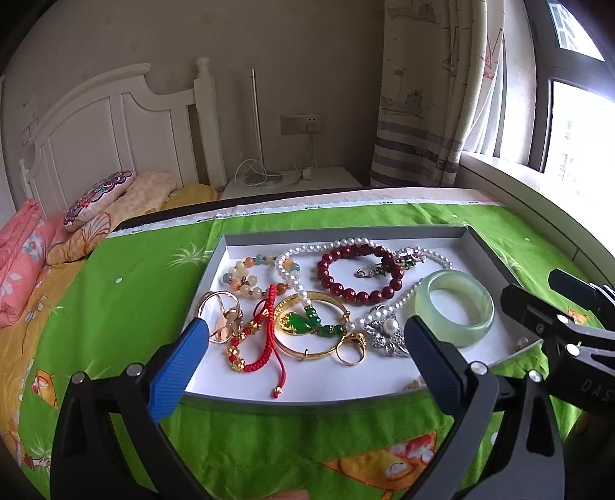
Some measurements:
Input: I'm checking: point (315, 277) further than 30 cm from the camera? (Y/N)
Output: N
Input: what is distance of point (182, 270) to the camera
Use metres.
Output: 0.244 m
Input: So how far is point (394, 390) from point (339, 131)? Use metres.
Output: 1.014 m
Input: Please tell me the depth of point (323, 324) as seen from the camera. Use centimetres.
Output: 18.1 cm
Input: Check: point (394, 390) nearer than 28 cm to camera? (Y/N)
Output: Y
